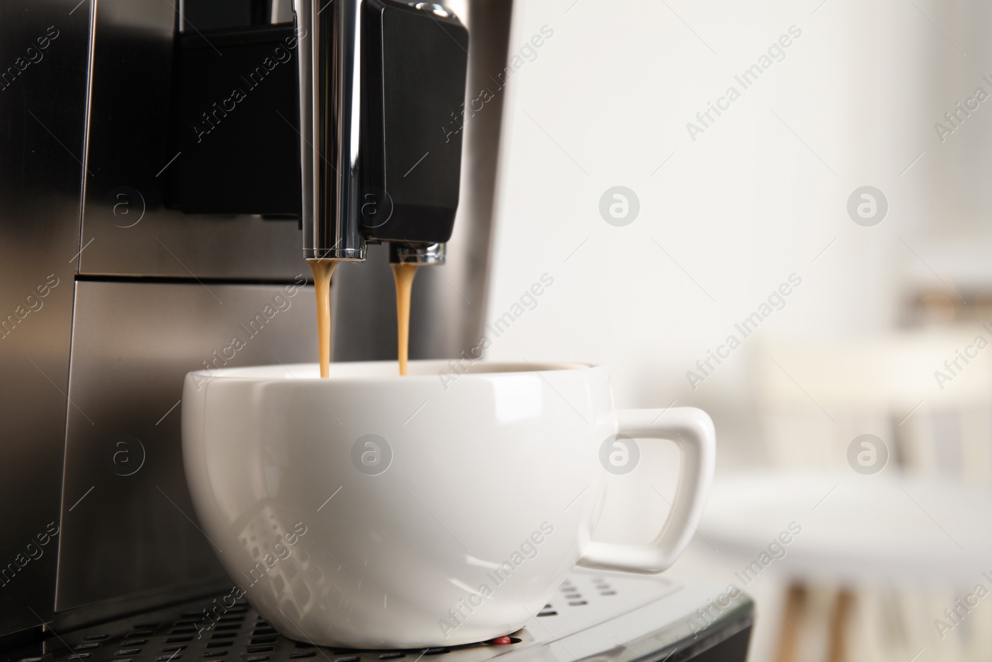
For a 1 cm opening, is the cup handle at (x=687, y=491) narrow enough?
No

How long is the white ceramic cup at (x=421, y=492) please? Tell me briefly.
It's about 10.9 cm long.

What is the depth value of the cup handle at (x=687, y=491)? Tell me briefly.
29.2 cm.

